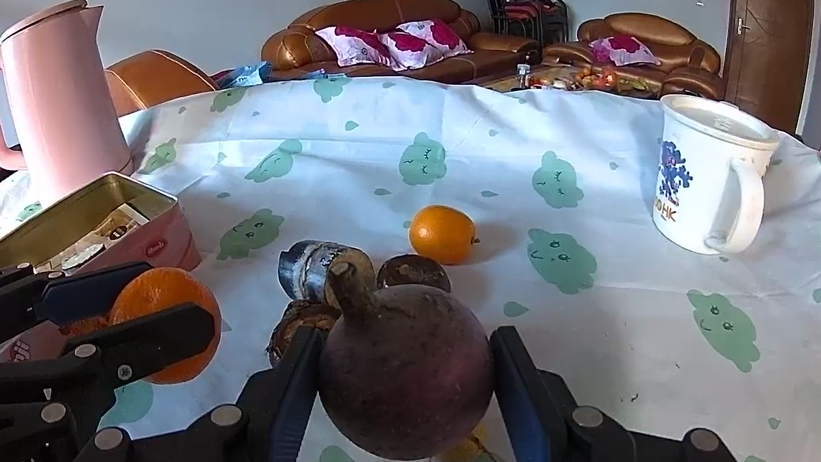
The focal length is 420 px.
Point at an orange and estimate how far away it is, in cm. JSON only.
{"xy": [441, 234], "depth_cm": 24.2}
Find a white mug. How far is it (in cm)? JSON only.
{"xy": [714, 149], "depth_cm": 20.5}
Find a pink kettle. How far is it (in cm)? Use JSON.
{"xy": [70, 136], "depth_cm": 33.3}
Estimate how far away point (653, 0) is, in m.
2.95
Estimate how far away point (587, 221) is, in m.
0.29
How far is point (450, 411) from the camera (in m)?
0.09
